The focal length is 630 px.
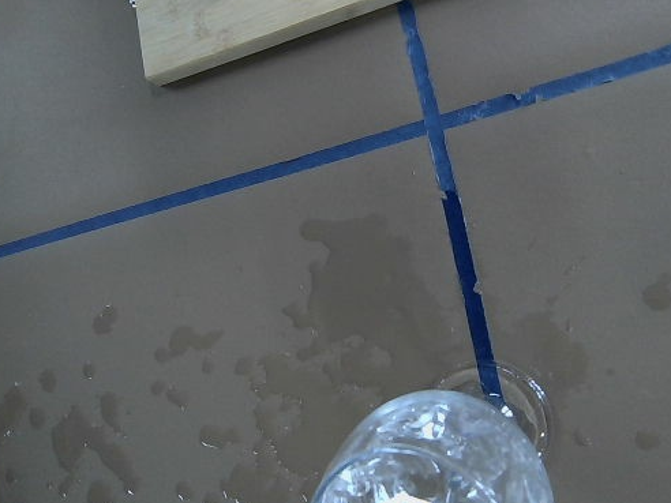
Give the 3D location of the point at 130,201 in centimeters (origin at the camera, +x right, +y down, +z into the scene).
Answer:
(-15.1, -3.7, 45.9)

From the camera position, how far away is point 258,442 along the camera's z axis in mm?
412

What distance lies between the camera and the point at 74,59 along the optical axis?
0.485m

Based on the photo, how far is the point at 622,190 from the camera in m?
0.349

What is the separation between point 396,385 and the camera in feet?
1.260

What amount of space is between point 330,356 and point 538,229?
0.481ft

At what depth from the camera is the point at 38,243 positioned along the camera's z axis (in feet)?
1.591

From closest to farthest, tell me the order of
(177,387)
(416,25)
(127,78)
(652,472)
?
(652,472) < (416,25) < (177,387) < (127,78)

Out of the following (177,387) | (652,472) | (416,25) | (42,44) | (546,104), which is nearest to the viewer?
(652,472)

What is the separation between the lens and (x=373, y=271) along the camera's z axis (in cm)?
39.4

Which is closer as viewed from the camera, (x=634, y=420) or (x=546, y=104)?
(x=634, y=420)

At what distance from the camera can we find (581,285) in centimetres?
35.3

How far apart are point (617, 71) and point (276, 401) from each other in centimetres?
28.3

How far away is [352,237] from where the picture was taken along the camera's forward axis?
40.0 centimetres

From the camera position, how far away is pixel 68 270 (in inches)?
18.64

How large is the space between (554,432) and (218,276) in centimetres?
22.9

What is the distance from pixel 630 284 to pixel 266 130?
242 millimetres

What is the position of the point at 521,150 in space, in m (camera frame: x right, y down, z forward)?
(0.108, -0.059, 0.368)

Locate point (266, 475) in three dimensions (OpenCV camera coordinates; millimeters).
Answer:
(-45, 144, 409)

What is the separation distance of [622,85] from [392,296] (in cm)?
17.6

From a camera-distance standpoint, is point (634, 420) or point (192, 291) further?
point (192, 291)

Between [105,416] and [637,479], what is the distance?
34.4 centimetres

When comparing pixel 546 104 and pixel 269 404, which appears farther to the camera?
pixel 269 404
